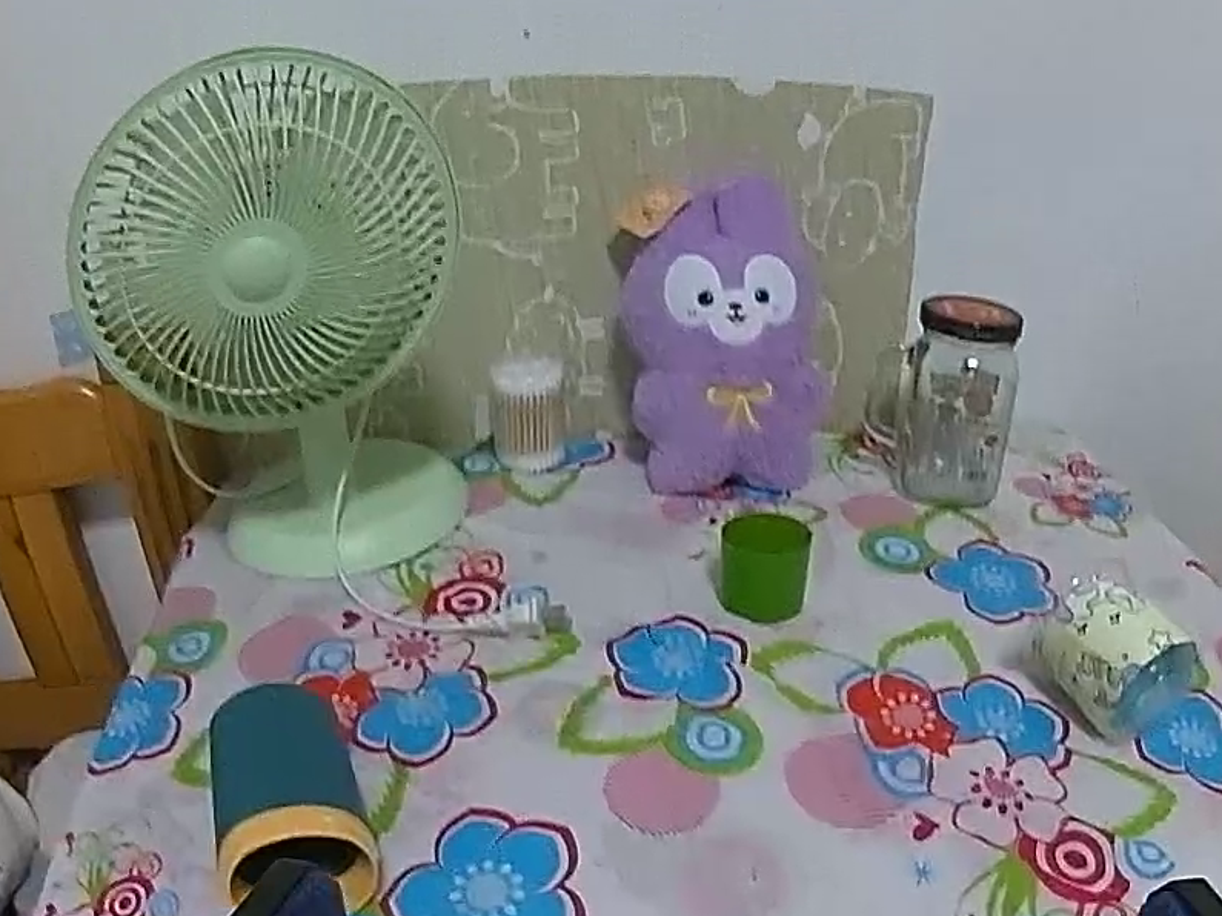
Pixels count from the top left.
### Advising a photographer using on-camera flash on two matching objects: which risks being overexposed, the pale green desk fan or the purple plush rabbit?
[1] the purple plush rabbit [2] the pale green desk fan
[2]

### A robot computes the horizontal offset from the dark lid to the purple plush rabbit in image pixels, with x increasing rightward. Is that offset negative or positive?
[1] positive [2] negative
[2]

### To push the pale green desk fan off the farther of the photo's left and right edges, which side of it do I poke, right or left?
[1] right [2] left
[2]

### Pulling a string tight with the pale green desk fan as the anchor and the dark lid as the far end, which way does it stretch in the image, left or right?
[1] right [2] left
[1]

